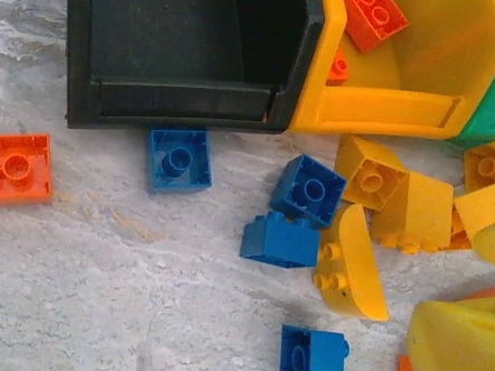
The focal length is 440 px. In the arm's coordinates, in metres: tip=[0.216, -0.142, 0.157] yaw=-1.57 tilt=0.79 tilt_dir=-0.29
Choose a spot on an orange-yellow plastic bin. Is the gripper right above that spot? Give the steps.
Orange-yellow plastic bin: at (422, 83)
Spot straight below the gripper: (113, 311)
Error right in the image ≈ 0.196 m
Error up in the image ≈ 0.144 m
Image right, in the arm's axes = (cos(yaw), sin(yaw)) = (cos(-1.57), sin(-1.57)) = (0.001, -1.000)
Image up, in the arm's axes = (-sin(yaw), cos(yaw)) = (1.000, 0.001)
Move = error right · image right + error up · image up = 0.196 · (0.001, -1.000) + 0.144 · (1.000, 0.001) = (0.144, -0.196) m
Target = tip + move = (0.216, -0.142) + (0.144, -0.196) = (0.360, -0.338) m
Length of the move = √(0.144² + (-0.196)²) = 0.243 m
Lined up (within 0.02 m)? 0.243 ≥ 0.02, so no
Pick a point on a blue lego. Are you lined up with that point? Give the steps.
Blue lego: at (314, 356)
Spot straight below the gripper: (113, 311)
Error right in the image ≈ 0.096 m
Error up in the image ≈ -0.022 m
Image right, in the arm's axes = (cos(yaw), sin(yaw)) = (cos(-1.57), sin(-1.57)) = (0.001, -1.000)
Image up, in the arm's axes = (-sin(yaw), cos(yaw)) = (1.000, 0.001)
Move = error right · image right + error up · image up = 0.096 · (0.001, -1.000) + (-0.022) · (1.000, 0.001) = (-0.022, -0.096) m
Target = tip + move = (0.216, -0.142) + (-0.022, -0.096) = (0.194, -0.238) m
Length of the move = √((-0.022)² + (-0.096)²) = 0.098 m
Lined up (within 0.02 m)? 0.098 ≥ 0.02, so no
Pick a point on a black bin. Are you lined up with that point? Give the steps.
Black bin: at (197, 17)
Spot straight below the gripper: (113, 311)
Error right in the image ≈ 0.043 m
Error up in the image ≈ 0.179 m
Image right, in the arm's axes = (cos(yaw), sin(yaw)) = (cos(-1.57), sin(-1.57)) = (0.001, -1.000)
Image up, in the arm's axes = (-sin(yaw), cos(yaw)) = (1.000, 0.001)
Move = error right · image right + error up · image up = 0.043 · (0.001, -1.000) + 0.179 · (1.000, 0.001) = (0.179, -0.043) m
Target = tip + move = (0.216, -0.142) + (0.179, -0.043) = (0.395, -0.185) m
Length of the move = √(0.179² + (-0.043)²) = 0.184 m
Lined up (within 0.02 m)? 0.184 ≥ 0.02, so no
